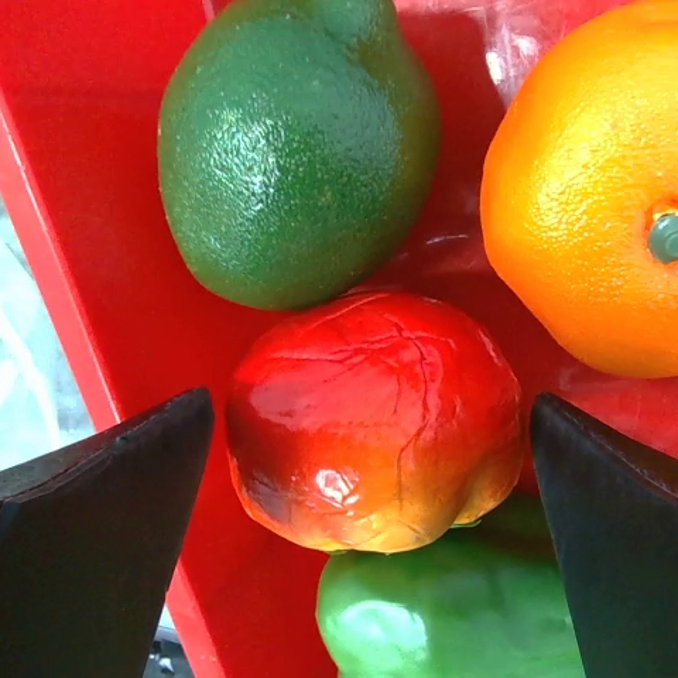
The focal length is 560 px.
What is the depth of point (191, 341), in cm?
16.0
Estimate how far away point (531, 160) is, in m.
0.104
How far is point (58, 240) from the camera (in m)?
0.129
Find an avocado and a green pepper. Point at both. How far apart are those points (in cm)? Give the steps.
Avocado: pixel (301, 120), depth ≈ 10.9 cm
Green pepper: pixel (468, 606), depth ≈ 13.8 cm
Gap across the image ≈ 11.6 cm
Depth gap = 13.8 - 10.9 = 2.9 cm
Distance = √(gap across the image² + depth gap²) = √(11.6² + 2.9²) = 12.0 cm
